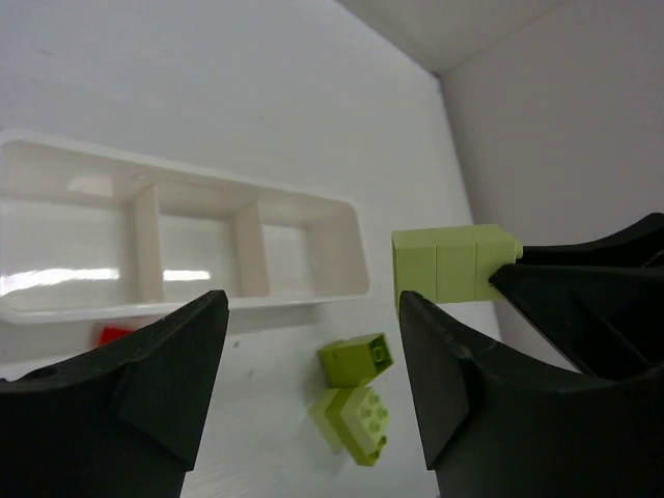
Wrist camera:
After mirroring the image top-to-bottom, is the white tray located at (114,233) on the right or left side?

left

In standard image coordinates, is the x value of the white tray located at (114,233) greater than half the image width?

no

